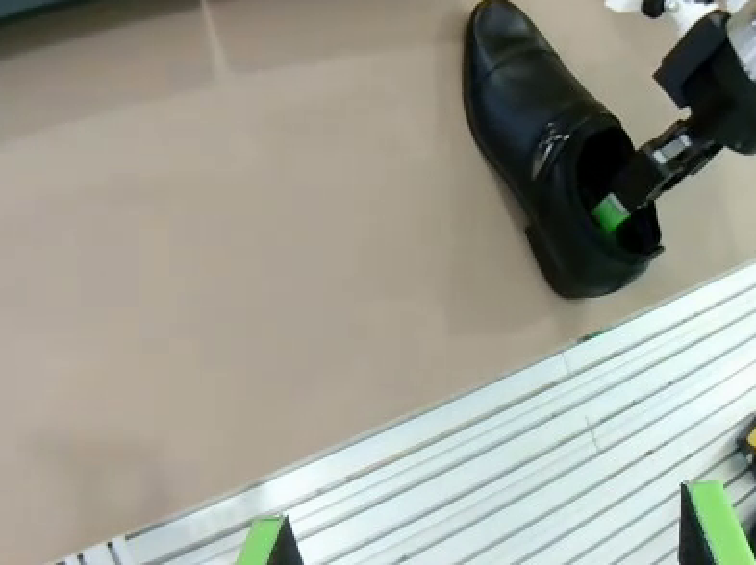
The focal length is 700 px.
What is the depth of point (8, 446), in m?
0.377
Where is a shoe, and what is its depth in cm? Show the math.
Position in the image: (556, 145)
Edge pixels: (498, 172), (611, 114)
Apparent size = sqrt((611 - 498)^2 + (172 - 114)^2) = 127 px
Real size ≈ 10.0 cm
Distance = focal length * real size / apparent size = 700 * 10.0 / 127 = 55.1 cm
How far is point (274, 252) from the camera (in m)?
0.480
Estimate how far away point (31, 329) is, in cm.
39.6
